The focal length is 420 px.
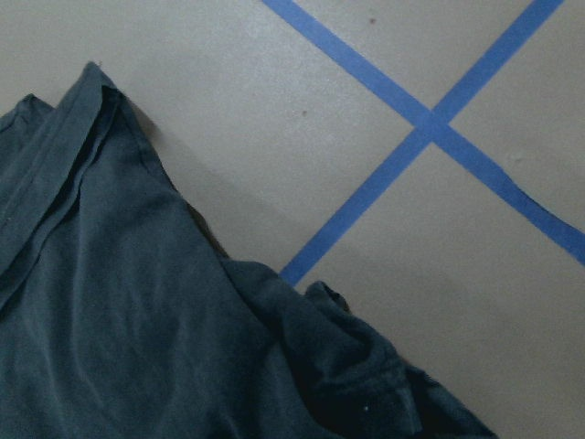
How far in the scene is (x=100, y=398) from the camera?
222 mm

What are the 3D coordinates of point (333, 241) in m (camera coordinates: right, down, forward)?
(0.019, 0.011, 0.202)

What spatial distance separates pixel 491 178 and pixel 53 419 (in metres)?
0.26

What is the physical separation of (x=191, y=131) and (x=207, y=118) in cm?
1.1

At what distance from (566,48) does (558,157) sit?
4.8 centimetres

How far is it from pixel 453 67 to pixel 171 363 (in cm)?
19.6

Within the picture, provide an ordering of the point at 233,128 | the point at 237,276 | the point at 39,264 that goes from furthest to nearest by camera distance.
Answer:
1. the point at 39,264
2. the point at 233,128
3. the point at 237,276

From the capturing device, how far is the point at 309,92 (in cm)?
21.4

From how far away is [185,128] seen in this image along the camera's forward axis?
0.770ft

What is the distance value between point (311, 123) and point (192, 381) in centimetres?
14.0

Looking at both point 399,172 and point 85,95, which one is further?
point 85,95

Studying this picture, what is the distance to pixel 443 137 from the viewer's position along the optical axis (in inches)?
7.52

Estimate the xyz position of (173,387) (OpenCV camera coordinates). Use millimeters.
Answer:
(-60, 84, 210)

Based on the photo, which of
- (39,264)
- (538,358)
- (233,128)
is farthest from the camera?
(39,264)

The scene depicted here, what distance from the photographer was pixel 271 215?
0.699ft

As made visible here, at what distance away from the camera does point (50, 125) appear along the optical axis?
24.6 centimetres

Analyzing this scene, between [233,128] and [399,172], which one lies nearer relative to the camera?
[399,172]

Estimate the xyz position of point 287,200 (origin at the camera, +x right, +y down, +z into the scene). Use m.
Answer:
(-0.003, -0.009, 0.211)

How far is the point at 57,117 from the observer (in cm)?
24.4

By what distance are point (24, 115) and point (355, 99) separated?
20.9 centimetres

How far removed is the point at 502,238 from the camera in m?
0.18

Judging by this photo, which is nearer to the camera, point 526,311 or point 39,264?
point 526,311

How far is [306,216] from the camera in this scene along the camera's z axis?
20.7 centimetres
